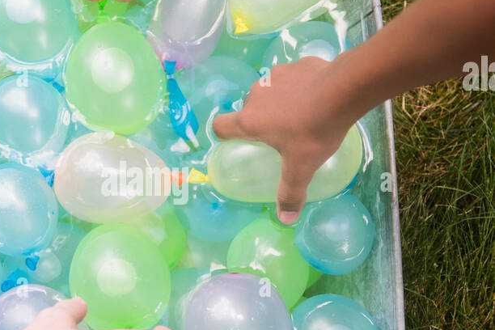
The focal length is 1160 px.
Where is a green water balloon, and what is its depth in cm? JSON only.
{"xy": [266, 165], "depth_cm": 86.6}
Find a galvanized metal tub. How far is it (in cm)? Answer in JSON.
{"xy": [365, 285], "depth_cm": 91.5}
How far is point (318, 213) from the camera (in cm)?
88.0
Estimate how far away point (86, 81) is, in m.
0.860
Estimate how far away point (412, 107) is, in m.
1.065
